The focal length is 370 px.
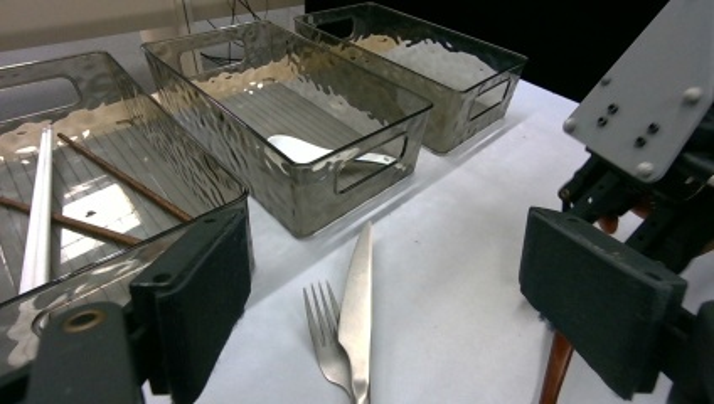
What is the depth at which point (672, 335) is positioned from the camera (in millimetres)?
62

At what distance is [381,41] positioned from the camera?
57.0 centimetres

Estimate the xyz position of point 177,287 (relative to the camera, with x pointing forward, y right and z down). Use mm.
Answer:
(66, -32, 15)

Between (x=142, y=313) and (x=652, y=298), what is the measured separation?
0.090m

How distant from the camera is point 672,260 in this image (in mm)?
190

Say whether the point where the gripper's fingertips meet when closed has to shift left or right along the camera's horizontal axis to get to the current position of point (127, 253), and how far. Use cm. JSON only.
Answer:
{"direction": "left", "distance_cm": 12.4}

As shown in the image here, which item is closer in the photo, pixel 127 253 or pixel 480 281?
pixel 127 253

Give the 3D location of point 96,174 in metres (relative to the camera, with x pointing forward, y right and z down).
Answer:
(0.325, -0.233, -0.026)

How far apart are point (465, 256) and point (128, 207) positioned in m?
0.280

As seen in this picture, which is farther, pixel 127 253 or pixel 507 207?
pixel 507 207

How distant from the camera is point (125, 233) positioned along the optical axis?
0.281 m

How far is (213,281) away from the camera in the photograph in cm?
7.8

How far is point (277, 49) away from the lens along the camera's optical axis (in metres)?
0.460

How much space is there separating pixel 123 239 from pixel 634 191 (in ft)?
1.112

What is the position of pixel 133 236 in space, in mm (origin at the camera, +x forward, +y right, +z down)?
(279, -171, 26)

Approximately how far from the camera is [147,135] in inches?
14.14

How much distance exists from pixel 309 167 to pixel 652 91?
188 mm

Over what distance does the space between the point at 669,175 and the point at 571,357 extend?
13.5cm

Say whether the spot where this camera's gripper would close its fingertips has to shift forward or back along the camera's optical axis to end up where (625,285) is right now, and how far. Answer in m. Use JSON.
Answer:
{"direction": "back", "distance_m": 0.047}

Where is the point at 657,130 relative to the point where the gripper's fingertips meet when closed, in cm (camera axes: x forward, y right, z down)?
(5.1, 12.7, -4.0)

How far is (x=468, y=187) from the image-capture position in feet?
1.197

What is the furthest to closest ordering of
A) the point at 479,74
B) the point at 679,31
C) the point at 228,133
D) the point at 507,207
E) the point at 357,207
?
the point at 479,74 > the point at 507,207 > the point at 357,207 > the point at 228,133 > the point at 679,31

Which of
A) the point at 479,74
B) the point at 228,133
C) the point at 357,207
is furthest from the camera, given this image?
the point at 479,74

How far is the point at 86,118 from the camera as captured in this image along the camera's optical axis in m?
0.364

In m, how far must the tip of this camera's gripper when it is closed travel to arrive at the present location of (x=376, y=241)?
0.190

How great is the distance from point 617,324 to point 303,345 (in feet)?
0.642
